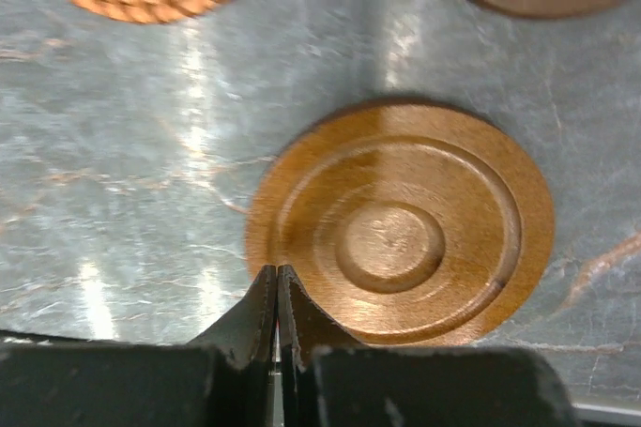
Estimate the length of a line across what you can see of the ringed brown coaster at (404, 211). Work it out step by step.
Real size ≈ 10.8 cm
Opposite edges: (287, 148), (528, 294)
Size in the image = √((528 - 287)² + (294 - 148)²) = 282 px
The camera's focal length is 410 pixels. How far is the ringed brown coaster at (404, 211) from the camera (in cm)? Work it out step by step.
Depth = focal length · real size / size in the image = 410 · 10.8 / 282 = 15.7 cm
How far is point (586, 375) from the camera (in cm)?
18.2
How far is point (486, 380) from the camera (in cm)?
3.2
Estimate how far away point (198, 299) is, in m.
0.186
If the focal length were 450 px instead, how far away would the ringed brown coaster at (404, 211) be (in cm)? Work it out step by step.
Depth = focal length · real size / size in the image = 450 · 10.8 / 282 = 17.2 cm
